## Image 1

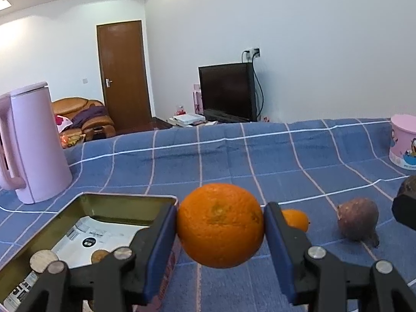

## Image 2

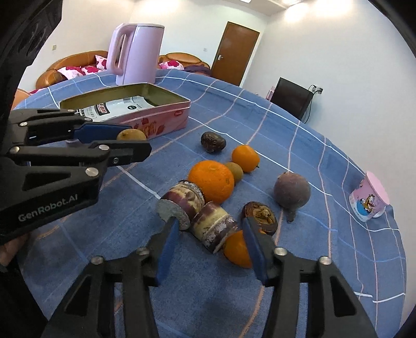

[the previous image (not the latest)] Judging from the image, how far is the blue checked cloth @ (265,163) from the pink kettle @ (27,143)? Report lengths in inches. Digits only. 17.1
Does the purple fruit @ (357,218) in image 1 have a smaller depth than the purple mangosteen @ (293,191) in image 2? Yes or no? No
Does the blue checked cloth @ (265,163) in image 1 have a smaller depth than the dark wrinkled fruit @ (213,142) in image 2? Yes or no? No
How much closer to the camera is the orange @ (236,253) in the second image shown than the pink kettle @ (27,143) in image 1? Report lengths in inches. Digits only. 7.9
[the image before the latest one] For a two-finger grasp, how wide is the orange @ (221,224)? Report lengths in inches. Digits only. 1.7
